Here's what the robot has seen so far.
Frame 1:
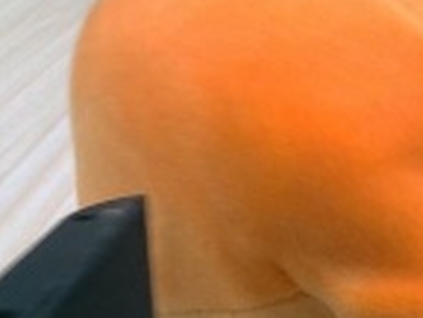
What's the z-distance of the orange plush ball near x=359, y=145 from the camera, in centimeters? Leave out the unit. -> 10.5
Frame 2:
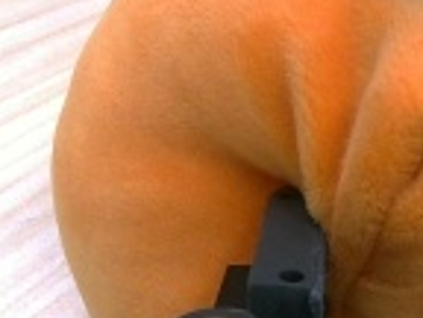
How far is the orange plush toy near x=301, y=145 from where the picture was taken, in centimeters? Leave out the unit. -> 8.4
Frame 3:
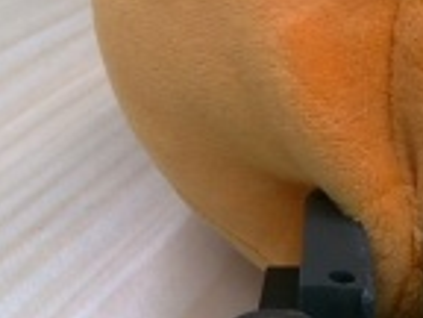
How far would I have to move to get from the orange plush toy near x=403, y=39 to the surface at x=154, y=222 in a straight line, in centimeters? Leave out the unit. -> 10.1
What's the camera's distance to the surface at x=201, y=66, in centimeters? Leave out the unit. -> 9.2
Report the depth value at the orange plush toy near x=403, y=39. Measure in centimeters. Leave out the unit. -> 8.1
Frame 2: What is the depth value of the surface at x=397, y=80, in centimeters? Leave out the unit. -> 7.3
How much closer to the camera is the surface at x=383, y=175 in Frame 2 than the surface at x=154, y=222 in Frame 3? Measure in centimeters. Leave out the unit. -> 9.3
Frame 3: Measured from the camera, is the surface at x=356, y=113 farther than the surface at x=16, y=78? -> No.
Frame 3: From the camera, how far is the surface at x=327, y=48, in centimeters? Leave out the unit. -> 8.3
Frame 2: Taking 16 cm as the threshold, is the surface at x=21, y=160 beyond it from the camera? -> Yes.
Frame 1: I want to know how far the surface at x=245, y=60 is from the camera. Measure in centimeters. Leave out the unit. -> 11.4
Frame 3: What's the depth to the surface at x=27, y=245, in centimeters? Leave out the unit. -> 16.5
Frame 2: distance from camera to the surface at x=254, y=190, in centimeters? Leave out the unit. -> 9.7
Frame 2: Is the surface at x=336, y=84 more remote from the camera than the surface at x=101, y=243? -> No.
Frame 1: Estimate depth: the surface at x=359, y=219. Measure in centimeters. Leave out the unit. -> 10.6
